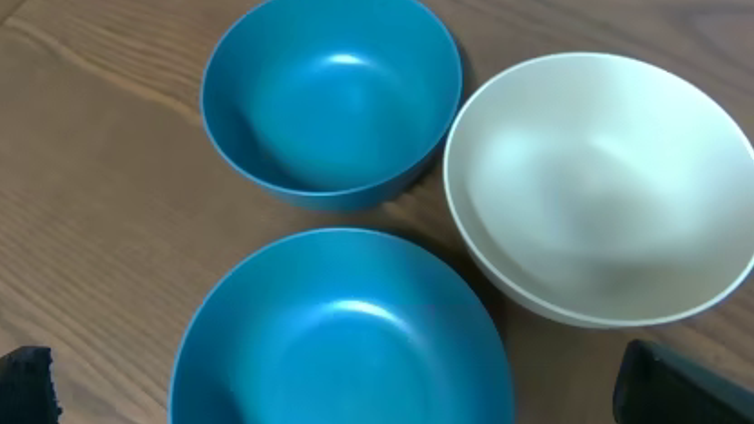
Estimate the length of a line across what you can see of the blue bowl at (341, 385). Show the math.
Real span: about 16.7 cm
Edge pixels: (176, 360), (504, 360)
Span in the image = 504 - 176 = 328 px
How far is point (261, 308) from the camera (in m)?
0.343
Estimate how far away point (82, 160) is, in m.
0.449
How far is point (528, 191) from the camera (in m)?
0.393
